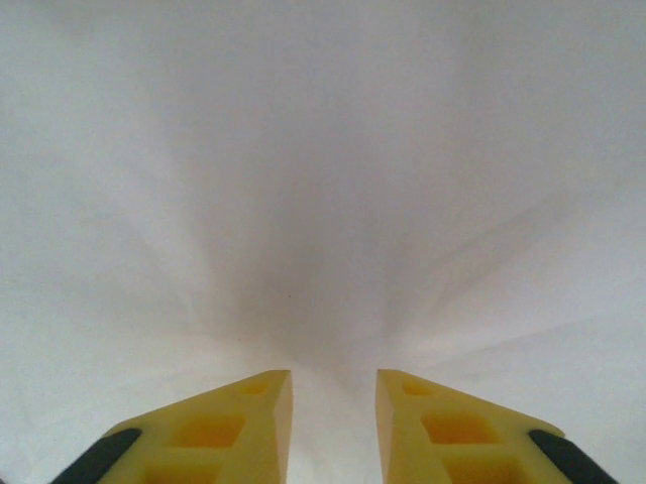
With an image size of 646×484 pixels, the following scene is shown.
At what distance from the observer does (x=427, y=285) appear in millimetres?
98

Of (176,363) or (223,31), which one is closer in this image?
(223,31)

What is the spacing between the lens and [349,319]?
0.324ft

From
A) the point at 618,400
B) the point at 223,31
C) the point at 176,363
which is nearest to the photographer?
the point at 223,31

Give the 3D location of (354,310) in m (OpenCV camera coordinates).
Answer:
(0.007, 0.017, 0.098)

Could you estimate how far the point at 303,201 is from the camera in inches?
3.40

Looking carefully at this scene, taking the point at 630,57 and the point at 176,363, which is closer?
the point at 630,57

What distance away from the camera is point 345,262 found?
0.093 m

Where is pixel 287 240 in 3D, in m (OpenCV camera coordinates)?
(-0.009, 0.000, 0.090)

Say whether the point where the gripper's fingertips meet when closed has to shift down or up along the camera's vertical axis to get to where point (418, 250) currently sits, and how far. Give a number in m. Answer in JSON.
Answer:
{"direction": "up", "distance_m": 0.033}

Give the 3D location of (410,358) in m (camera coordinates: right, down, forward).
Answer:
(0.022, 0.031, 0.105)

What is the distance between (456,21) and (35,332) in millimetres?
114

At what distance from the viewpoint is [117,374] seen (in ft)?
0.325

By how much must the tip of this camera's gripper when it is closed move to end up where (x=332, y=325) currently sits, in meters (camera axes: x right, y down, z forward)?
(0.000, -0.014, 0.006)

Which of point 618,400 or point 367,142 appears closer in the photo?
point 367,142

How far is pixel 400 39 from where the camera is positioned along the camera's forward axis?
0.075 meters

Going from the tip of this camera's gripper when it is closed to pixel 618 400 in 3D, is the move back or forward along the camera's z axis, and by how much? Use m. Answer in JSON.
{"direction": "forward", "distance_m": 0.026}

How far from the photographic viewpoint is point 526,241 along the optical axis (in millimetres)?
95

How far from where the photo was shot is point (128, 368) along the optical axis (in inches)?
3.88

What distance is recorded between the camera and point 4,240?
0.084m

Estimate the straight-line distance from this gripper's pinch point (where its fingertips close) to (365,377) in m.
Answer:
0.016

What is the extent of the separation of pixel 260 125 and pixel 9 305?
0.231 feet

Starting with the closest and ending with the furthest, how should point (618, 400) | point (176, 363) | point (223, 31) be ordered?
point (223, 31) < point (176, 363) < point (618, 400)

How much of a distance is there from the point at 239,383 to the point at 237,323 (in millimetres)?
18

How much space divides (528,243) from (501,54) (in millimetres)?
44

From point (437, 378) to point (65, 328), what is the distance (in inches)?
3.74

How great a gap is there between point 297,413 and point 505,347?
0.059 meters
